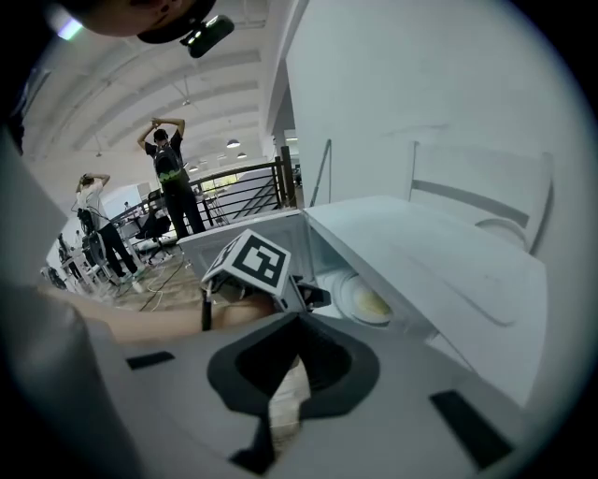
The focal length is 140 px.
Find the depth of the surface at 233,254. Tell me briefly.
Maybe 129 millimetres.

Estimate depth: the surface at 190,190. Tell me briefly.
I'd say 1480 millimetres.

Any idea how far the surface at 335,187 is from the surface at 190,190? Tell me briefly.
My estimate is 1793 millimetres.

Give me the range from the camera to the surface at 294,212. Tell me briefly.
Around 344 millimetres.

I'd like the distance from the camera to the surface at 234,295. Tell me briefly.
Approximately 162 millimetres.

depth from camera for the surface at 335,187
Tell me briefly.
Roughly 814 millimetres from the viewpoint.

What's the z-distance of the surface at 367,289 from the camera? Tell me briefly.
346 millimetres or so.

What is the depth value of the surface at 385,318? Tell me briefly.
About 266 millimetres.

